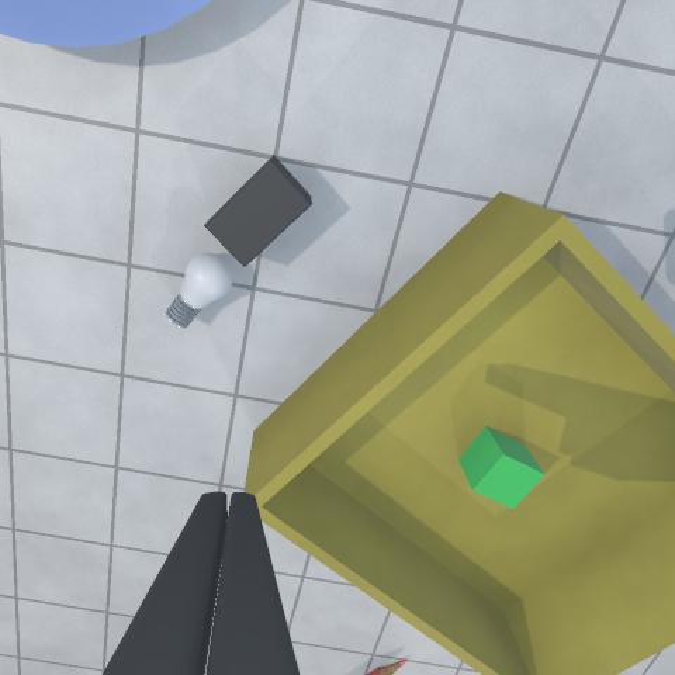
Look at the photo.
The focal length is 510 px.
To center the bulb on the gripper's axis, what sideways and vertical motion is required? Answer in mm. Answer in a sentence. In the plane perpendicular to the gripper's axis, the tool must move to align with the bulb by 23 mm left and 10 mm up.
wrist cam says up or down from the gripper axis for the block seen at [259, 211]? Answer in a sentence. Going by the hand-eye camera, the hand must shift toward the block seen at [259, 211] up.
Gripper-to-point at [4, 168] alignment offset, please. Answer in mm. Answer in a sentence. Along its own axes, the gripper should go toward the point at [4, 168] by 104 mm left and 55 mm up.
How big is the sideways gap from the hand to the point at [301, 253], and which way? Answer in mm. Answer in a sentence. Centering the tool tip on the point at [301, 253] calls for a sideways translation of 18 mm right.
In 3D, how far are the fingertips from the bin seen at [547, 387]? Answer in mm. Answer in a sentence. The gap between the jaw tips and the bin is about 191 mm.
